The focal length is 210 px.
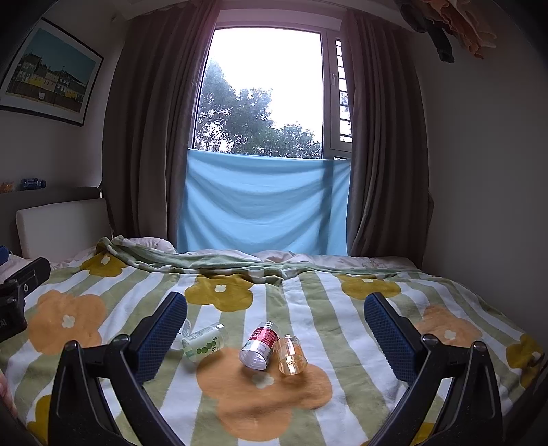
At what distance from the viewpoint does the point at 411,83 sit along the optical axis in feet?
3.143

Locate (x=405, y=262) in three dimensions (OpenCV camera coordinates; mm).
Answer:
(780, 164, 1078)

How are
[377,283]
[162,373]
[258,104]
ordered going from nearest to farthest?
[162,373], [377,283], [258,104]

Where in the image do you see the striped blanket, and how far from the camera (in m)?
(343, 298), 0.663 m

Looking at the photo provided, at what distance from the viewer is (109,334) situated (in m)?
0.388

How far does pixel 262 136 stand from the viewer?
125.4 cm

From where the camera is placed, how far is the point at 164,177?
1.007m

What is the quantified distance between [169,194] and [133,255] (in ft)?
1.438

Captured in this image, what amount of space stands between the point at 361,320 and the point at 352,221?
2.499ft

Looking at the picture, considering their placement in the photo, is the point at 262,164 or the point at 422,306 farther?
the point at 262,164

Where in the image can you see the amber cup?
(290, 355)

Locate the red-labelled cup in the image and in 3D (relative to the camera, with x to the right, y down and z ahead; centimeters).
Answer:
[259,345], at (-3.1, 24.0, 41.0)

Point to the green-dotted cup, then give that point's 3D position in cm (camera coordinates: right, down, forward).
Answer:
[204, 342], at (-15.4, 23.9, 40.6)

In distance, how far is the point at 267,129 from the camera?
1247mm

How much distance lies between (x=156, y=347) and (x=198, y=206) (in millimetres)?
1281

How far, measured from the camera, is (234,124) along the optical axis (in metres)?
1.217

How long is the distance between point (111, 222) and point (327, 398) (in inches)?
53.92

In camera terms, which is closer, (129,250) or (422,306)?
(422,306)

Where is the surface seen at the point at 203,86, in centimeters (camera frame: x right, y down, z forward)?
(-48.3, -101.6, 112.4)

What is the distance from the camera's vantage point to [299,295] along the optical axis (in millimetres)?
718

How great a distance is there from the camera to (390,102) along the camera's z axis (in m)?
1.006
